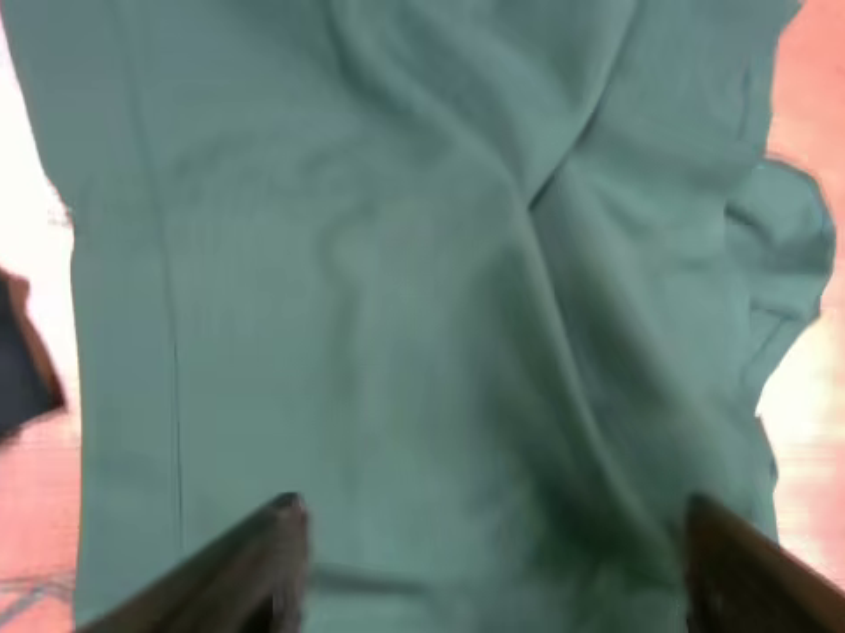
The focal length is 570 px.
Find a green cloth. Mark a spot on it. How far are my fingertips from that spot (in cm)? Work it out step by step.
Where the fingertips would meet: at (493, 519), depth: about 9.5 cm
Green cloth: at (453, 255), depth: about 33.0 cm
Forward = object depth - fingertip depth = 33.0 - 9.5 = 23.5 cm
Right of the fingertips: about -2.5 cm
Down from the fingertips: about -7.0 cm
Total distance = sqrt(forward^2 + right^2 + down^2) = sqrt(23.5^2 + (-2.5)^2 + (-7.0)^2) = 24.6 cm
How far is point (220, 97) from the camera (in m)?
0.277
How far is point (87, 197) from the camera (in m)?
0.260
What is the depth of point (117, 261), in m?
0.267
